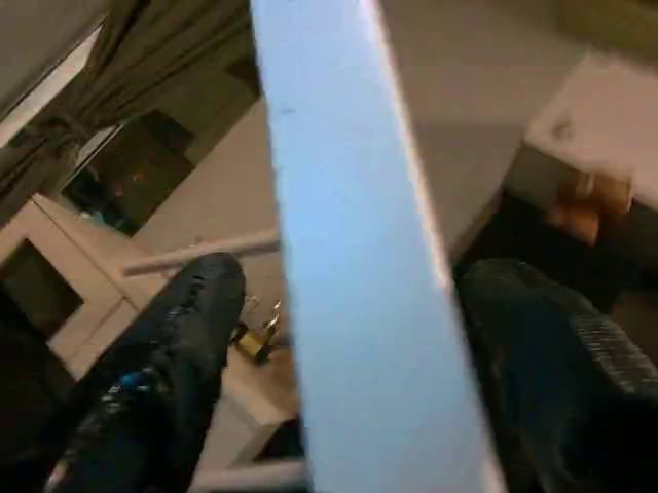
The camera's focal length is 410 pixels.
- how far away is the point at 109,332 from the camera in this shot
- Roughly 67.4 cm.
